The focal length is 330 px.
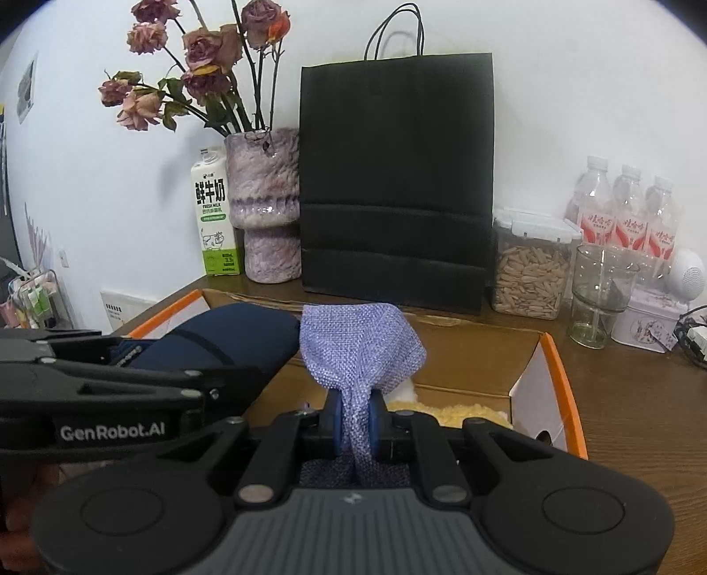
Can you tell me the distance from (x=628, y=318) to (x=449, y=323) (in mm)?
278

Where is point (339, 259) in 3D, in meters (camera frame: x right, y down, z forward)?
(-0.021, -0.082, 0.442)

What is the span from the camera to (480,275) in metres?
0.38

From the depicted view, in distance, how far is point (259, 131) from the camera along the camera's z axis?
1.276ft

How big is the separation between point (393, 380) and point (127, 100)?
1.691 feet

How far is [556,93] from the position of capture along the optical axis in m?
0.32

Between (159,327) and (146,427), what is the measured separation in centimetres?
21.5

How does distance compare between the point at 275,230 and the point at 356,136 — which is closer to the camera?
the point at 356,136

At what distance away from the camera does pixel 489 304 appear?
1.397ft

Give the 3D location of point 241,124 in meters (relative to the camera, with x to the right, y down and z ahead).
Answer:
(-0.162, -0.280, 0.394)

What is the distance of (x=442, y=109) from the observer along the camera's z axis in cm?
30.8

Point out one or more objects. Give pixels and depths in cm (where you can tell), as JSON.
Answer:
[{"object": "glass", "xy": [601, 296]}, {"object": "lilac woven cloth bag", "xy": [358, 349], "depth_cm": 16.0}]

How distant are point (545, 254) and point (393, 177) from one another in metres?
0.21

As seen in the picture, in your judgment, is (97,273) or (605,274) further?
(97,273)

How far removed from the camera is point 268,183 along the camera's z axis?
1.398 ft

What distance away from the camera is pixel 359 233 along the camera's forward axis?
1.372 feet

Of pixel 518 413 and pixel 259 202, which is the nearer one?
pixel 518 413

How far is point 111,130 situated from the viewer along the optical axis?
627 millimetres
